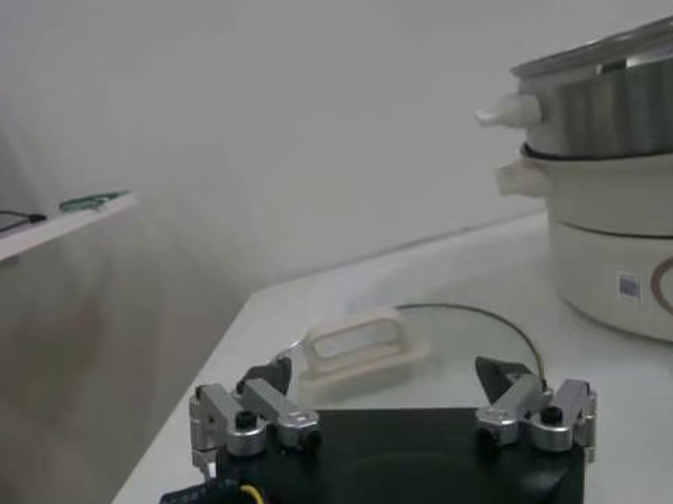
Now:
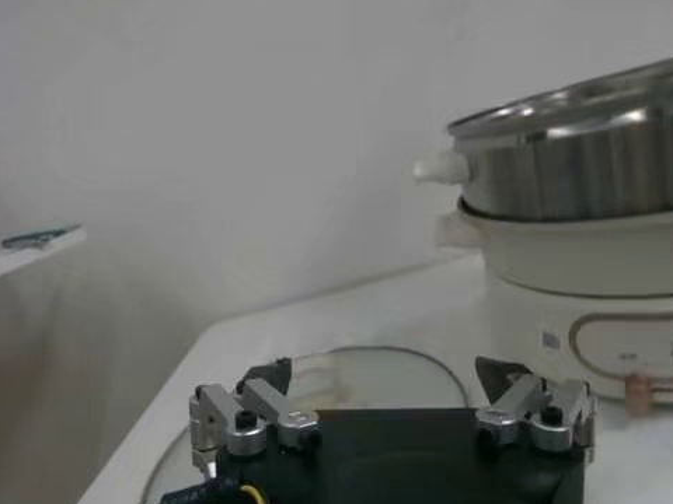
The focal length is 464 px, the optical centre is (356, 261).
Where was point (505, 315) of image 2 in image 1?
[573, 265]
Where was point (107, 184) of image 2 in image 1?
[153, 149]
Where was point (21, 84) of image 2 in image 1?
[69, 51]
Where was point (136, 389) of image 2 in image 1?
[185, 353]
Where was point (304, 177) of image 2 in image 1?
[350, 137]
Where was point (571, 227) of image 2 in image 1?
[658, 161]
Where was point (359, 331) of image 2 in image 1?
[410, 290]
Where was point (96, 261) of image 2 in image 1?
[144, 226]
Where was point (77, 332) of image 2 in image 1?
[128, 297]
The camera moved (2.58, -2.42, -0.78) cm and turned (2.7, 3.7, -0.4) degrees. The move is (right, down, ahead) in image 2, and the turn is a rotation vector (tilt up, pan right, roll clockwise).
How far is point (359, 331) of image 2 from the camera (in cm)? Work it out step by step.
In image 1: (410, 290)
Lens distortion: small
With the camera's turn undone = (410, 290) rotated by (-2.7, -3.7, 0.4) degrees = (380, 312)
Parallax in x = 380 - 359 = 21 px
Pixels from centre = 380 - 356 = 24 px
Depth = (focal length · move right - pixels from centre · move ahead) / parallax = (464 · 2.58 - 24 · (-0.78)) / 21 = (1197.12 - (-18.72)) / 21 = 1215.84 / 21 = 57.9 cm
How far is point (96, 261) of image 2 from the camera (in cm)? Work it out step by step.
In image 1: (144, 226)
Lens distortion: small
With the camera's turn undone = (144, 226) rotated by (-2.7, -3.7, 0.4) degrees = (107, 246)
Parallax in y = 246 - 261 = -15 px
Pixels from centre = 246 - 261 = -15 px
Depth = (focal length · move down - pixels from centre · move ahead) / parallax = (464 · (-2.42) - (-15) · (-0.78)) / (-15) = (-1122.88 - 11.7) / (-15) = -1134.58 / (-15) = 75.6 cm
